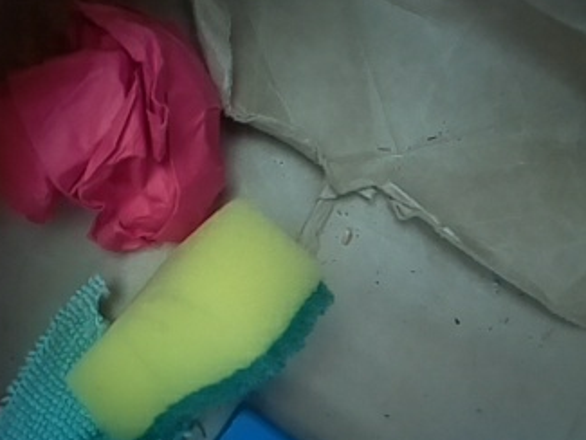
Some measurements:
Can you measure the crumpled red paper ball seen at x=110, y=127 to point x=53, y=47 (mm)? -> Best guess: 43 mm.
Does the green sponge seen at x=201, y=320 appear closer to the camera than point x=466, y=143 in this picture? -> Yes.
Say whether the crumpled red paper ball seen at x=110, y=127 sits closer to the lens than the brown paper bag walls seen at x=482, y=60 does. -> Yes.
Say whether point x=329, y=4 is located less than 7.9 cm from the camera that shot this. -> No.
